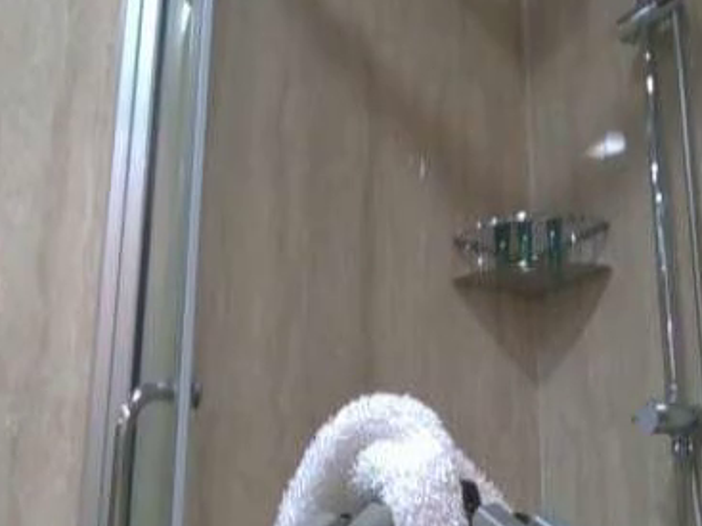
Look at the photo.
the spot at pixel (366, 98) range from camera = 129cm
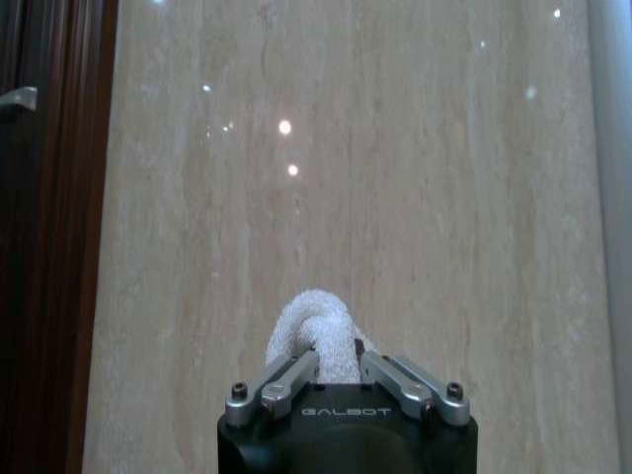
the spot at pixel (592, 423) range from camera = 31cm
